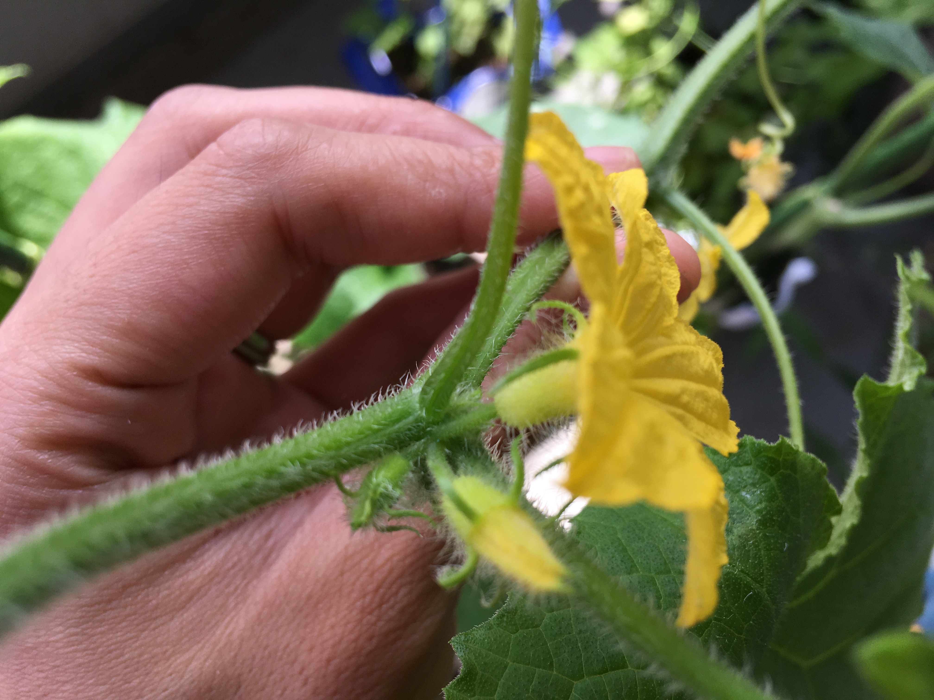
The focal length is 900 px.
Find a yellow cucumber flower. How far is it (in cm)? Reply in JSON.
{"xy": [633, 366], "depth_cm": 10.9}
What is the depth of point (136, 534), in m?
0.10
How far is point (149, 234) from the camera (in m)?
0.15
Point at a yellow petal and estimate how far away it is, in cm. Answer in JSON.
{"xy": [630, 435], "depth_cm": 9.5}
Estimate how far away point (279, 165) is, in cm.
16.3
